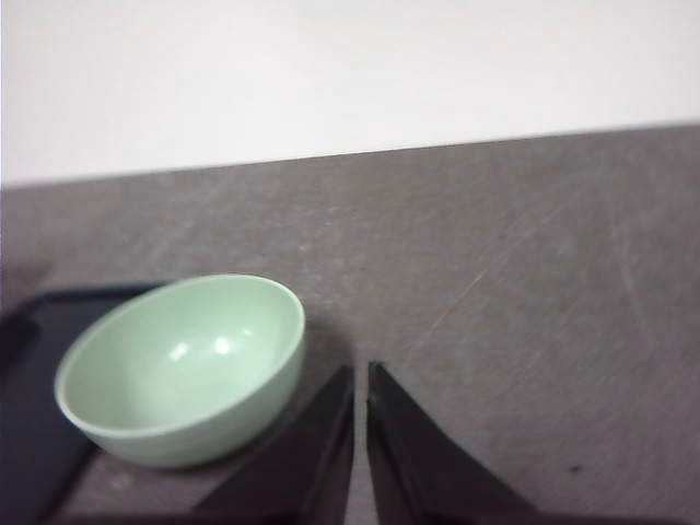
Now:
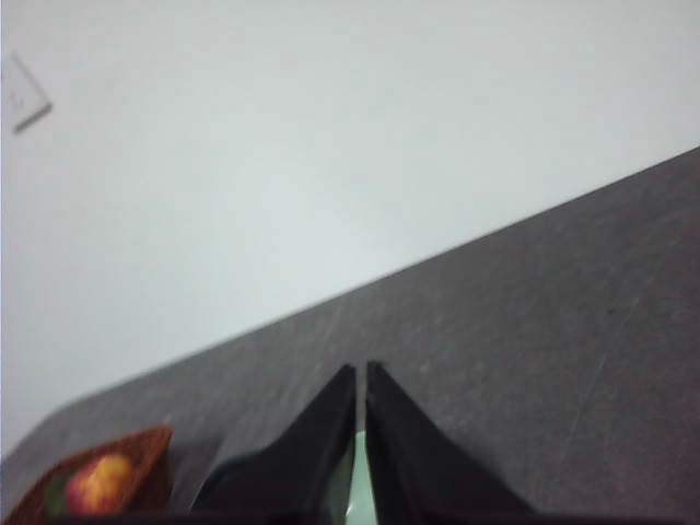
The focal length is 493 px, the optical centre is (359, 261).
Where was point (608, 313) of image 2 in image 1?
[499, 238]
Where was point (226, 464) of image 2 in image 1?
[48, 291]
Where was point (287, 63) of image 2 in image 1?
out of view
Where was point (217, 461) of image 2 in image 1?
[38, 286]
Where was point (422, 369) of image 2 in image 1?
[301, 247]
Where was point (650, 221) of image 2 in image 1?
[560, 173]
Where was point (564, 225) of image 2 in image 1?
[481, 159]
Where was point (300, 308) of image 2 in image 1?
[185, 168]
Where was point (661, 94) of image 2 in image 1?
[610, 60]
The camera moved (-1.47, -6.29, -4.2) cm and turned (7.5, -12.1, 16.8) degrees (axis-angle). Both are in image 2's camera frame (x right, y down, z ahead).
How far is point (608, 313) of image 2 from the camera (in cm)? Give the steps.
In image 1: (499, 238)
Lens distortion: small
Without the rotation = (499, 238) rotated by (-7.5, 12.1, -16.8) degrees = (614, 244)
Parallax in y = 244 - 313 = -69 px
Pixels from centre = 244 - 261 = -17 px
Depth = (focal length × move down - pixels from centre × move ahead) / parallax = (493 × (-6.29) - (-17) × (-4.2)) / (-69) = (-3100.97 - 71.4) / (-69) = -3172.37 / (-69) = 46.0 cm
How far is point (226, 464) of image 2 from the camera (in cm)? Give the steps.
In image 1: (48, 291)
Lens distortion: small
Without the rotation = (48, 291) rotated by (-7.5, 12.1, -16.8) degrees = (200, 418)
Parallax in y = 418 - 464 = -46 px
Pixels from centre = 418 - 261 = 157 px
Depth = (focal length × move down - pixels from centre × move ahead) / parallax = (493 × (-6.29) - 157 × (-4.2)) / (-46) = (-3100.97 - (-659.4)) / (-46) = -2441.57 / (-46) = 53.1 cm
